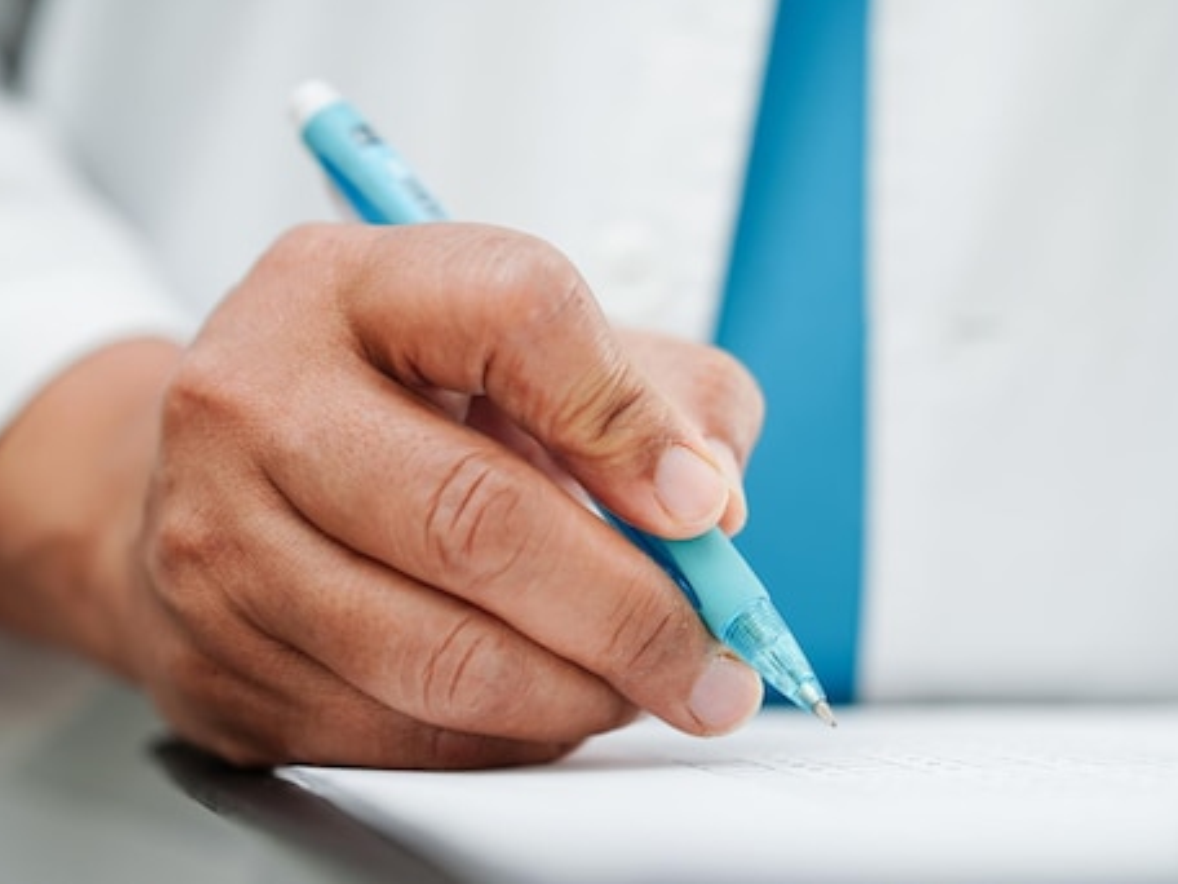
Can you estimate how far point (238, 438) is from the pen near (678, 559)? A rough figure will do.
7 cm.
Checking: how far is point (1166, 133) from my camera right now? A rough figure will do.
56 cm.
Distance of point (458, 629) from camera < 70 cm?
Yes.
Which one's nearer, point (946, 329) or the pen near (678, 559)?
The pen near (678, 559).
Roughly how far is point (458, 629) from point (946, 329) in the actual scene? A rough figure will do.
19 cm.
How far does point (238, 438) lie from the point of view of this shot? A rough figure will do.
39 cm.
